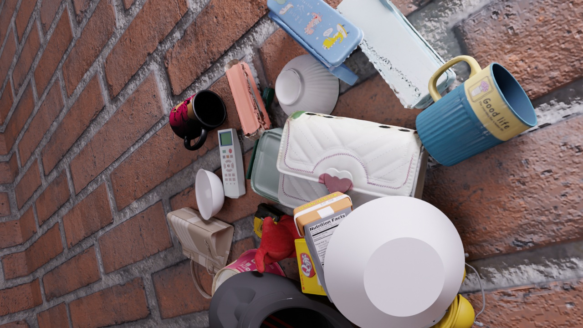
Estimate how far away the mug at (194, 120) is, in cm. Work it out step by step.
Edge pixels: (175, 134), (222, 99)
Real span: about 12.3 cm
Span in pixels = sqrt((222 - 175)^2 + (134 - 99)^2) = 59 px
Focal length: about 420 px
Depth = focal length * real span / span in pixels = 420 * 12.3 / 59 = 87.6 cm
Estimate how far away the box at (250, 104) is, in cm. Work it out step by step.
Edge pixels: (233, 59), (259, 137)
Real span: about 15.5 cm
Span in pixels = sqrt((259 - 233)^2 + (137 - 59)^2) = 82 px
Depth = focal length * real span / span in pixels = 420 * 15.5 / 82 = 79.4 cm
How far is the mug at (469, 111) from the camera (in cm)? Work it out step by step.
Edge pixels: (418, 135), (520, 84)
Real span: about 13.6 cm
Span in pixels = sqrt((520 - 418)^2 + (135 - 84)^2) = 114 px
Depth = focal length * real span / span in pixels = 420 * 13.6 / 114 = 50.1 cm
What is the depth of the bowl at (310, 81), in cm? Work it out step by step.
Edge pixels: (275, 84), (339, 84)
Real span: about 10.7 cm
Span in pixels = 339 - 275 = 64 px
Depth = focal length * real span / span in pixels = 420 * 10.7 / 64 = 70.2 cm
